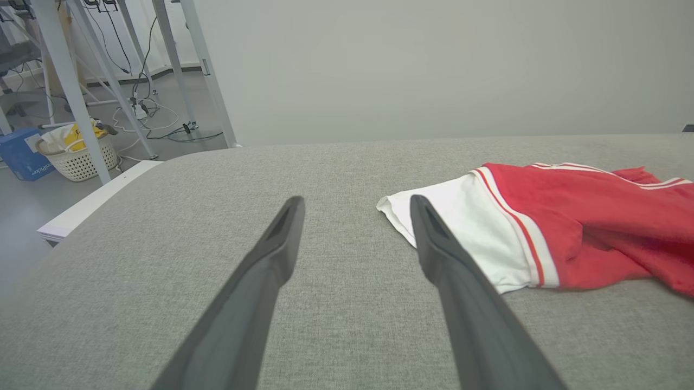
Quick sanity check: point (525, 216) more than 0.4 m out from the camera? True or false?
false

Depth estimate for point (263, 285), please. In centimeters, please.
6.9 cm

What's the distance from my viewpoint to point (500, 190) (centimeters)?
26.6 cm

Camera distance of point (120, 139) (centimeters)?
139.7 cm

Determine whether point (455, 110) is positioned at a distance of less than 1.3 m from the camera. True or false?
true

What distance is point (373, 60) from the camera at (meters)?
0.562 m

